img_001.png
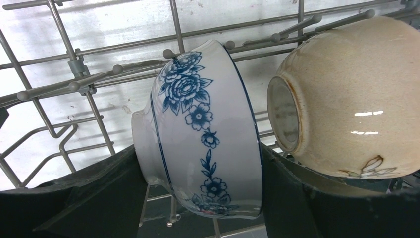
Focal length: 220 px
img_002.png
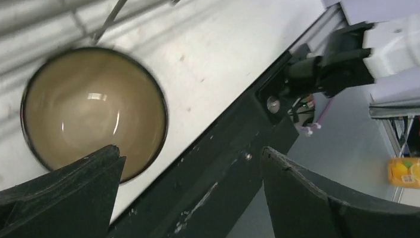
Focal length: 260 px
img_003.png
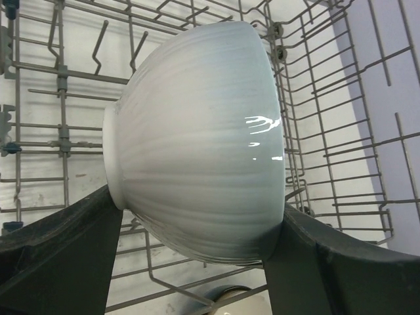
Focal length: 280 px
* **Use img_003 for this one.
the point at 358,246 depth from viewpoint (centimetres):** 7.5
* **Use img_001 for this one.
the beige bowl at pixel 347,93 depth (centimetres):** 11.6
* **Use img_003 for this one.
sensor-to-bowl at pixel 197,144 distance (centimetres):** 8.9
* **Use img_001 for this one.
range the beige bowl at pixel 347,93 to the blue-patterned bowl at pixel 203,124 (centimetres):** 8.2
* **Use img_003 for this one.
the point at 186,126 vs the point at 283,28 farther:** point at 283,28
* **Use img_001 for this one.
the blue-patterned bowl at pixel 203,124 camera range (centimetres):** 9.6
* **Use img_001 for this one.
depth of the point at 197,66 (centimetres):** 10.5
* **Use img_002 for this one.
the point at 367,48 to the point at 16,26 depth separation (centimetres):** 11.1
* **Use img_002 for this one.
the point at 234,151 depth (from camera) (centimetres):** 38.9
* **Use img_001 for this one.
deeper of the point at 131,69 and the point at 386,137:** point at 131,69
